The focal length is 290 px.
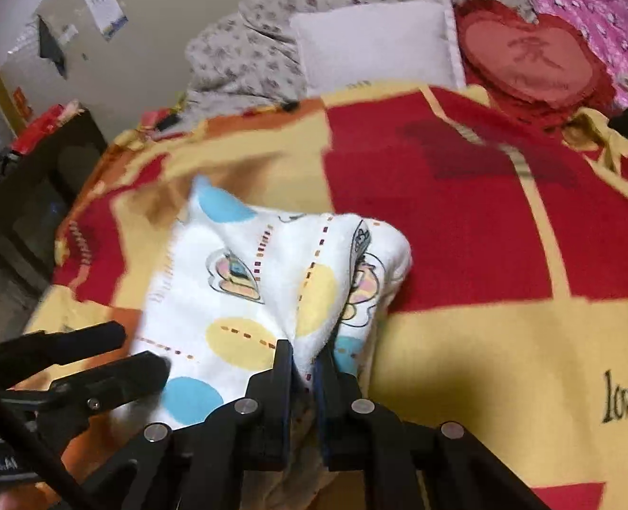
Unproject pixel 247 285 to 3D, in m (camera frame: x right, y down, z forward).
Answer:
(-0.030, 0.014, 0.126)

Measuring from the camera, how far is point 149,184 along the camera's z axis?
0.261 metres

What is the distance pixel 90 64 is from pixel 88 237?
1461 millimetres

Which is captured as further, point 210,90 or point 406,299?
point 210,90

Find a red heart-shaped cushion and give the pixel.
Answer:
(537, 58)

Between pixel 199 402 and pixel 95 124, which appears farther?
pixel 95 124

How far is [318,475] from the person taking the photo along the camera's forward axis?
0.094m

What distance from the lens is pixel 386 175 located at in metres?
0.174

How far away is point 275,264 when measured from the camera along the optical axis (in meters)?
0.120

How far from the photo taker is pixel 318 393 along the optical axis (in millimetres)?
88

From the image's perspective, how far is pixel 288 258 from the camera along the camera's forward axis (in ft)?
0.392

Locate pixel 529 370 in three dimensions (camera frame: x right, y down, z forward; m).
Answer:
(0.111, 0.056, 0.110)

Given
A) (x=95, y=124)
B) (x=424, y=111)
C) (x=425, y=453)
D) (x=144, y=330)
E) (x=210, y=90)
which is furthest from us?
(x=95, y=124)

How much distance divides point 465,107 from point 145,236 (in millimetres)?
368

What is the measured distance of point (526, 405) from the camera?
103 mm

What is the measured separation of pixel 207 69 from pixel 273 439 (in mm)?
937

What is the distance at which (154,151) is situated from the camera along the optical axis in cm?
56.1

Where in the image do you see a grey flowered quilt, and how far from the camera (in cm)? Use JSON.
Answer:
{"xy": [256, 27], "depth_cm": 63.2}

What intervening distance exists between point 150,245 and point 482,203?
0.285 metres

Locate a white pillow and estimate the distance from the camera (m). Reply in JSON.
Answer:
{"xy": [379, 49], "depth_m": 0.509}
